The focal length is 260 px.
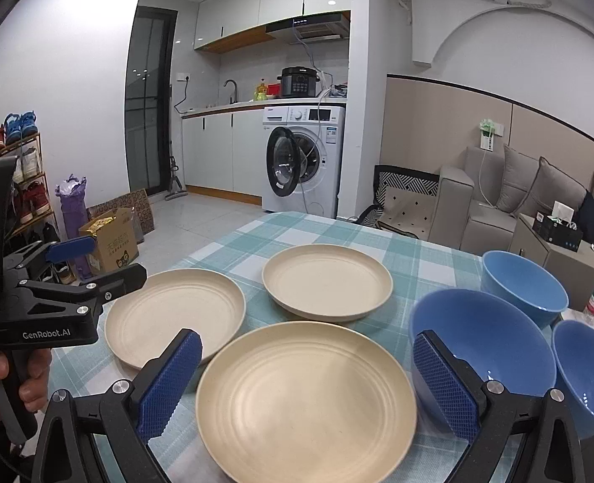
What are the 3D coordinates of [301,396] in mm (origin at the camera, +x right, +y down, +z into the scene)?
(3, 147, 213)

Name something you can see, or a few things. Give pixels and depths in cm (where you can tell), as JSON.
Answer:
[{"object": "small bowl", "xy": [590, 373]}, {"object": "large bowl", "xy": [485, 335], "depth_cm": 22.2}, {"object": "shoe rack", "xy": [32, 179]}]

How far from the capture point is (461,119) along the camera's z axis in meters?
1.509

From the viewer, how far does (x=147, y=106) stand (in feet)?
6.521

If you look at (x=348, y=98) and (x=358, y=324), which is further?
(x=348, y=98)

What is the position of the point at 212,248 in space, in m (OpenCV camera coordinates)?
(-0.173, 0.012, 0.505)

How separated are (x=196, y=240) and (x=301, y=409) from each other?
1567 millimetres

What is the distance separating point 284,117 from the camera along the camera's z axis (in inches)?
65.82

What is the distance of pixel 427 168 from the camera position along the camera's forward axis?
71.32 inches

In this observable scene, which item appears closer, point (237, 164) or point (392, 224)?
point (392, 224)

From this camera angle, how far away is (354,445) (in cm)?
15.9

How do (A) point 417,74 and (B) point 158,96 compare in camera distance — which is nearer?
(A) point 417,74

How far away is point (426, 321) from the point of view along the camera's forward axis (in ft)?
0.739

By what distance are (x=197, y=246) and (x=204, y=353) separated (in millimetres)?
1375

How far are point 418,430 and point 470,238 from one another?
1.267 metres

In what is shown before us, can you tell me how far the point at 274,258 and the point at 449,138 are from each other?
189.5 cm

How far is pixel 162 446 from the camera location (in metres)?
0.150

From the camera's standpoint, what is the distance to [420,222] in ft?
6.460
